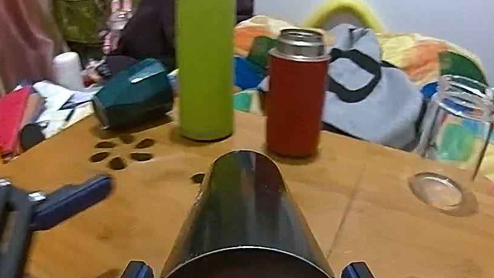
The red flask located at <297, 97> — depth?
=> approx. 35.6 cm
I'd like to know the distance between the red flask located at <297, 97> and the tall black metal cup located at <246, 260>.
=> approx. 27.5 cm
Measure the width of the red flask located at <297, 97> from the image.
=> approx. 6.1 cm
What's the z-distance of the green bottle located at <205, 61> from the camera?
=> approx. 36.8 cm
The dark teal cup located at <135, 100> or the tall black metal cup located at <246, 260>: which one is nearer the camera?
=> the tall black metal cup
